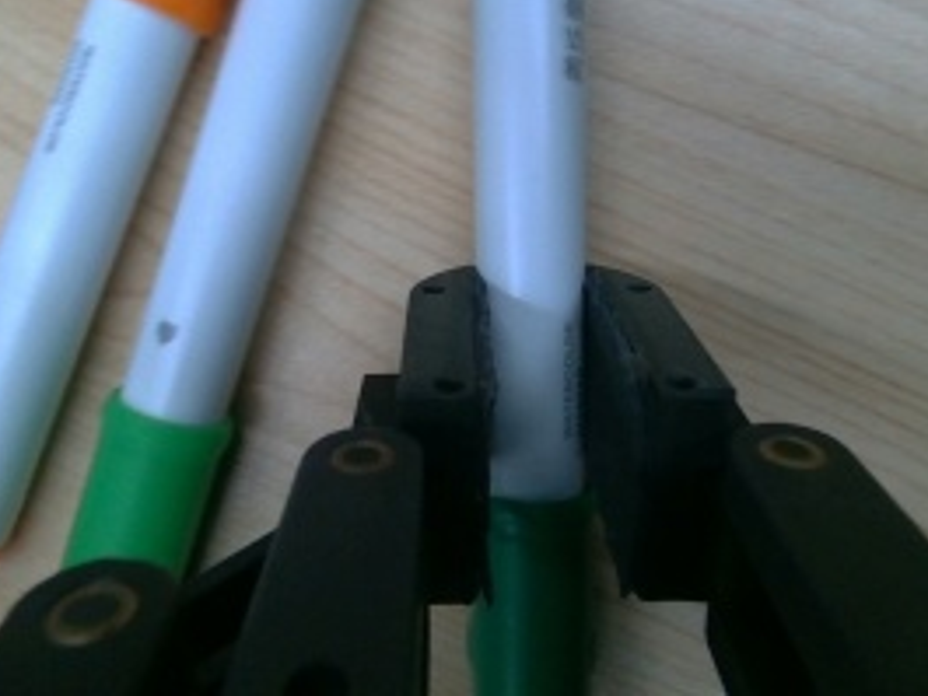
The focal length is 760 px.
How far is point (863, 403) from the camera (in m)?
0.109
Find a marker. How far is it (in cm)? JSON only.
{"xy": [169, 428], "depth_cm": 10.0}
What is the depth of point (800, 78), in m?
0.107
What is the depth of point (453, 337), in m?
0.076
